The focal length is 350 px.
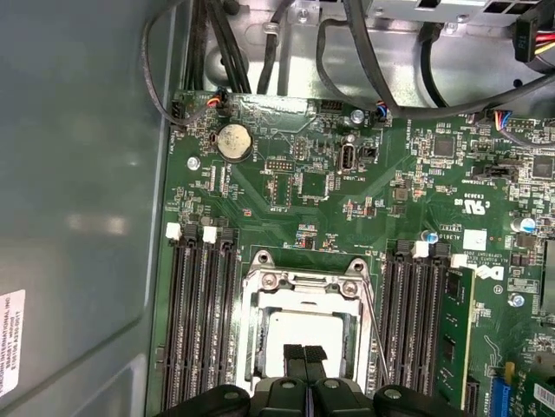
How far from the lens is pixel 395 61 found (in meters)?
0.215

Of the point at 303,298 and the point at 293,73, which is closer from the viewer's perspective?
the point at 303,298

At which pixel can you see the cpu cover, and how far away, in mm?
(256, 334), 200 mm

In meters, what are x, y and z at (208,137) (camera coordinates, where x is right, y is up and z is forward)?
(-0.040, 0.045, 0.205)

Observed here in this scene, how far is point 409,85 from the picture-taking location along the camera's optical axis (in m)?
0.214

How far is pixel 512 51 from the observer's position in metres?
0.213

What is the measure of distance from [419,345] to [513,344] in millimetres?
56

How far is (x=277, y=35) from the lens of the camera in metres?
0.216

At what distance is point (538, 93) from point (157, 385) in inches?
11.51

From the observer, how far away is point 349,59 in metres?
0.216

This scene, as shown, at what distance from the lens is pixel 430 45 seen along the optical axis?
20.5 centimetres

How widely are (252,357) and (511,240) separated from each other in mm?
165

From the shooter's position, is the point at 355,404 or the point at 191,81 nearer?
the point at 355,404

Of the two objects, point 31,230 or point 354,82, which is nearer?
point 31,230

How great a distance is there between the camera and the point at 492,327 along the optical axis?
198 millimetres

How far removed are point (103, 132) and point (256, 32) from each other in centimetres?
13.0

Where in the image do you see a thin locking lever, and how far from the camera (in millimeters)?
[377, 337], 196 millimeters

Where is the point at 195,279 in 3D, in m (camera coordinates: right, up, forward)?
(-0.047, -0.038, 0.200)

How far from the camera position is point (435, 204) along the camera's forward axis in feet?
0.656
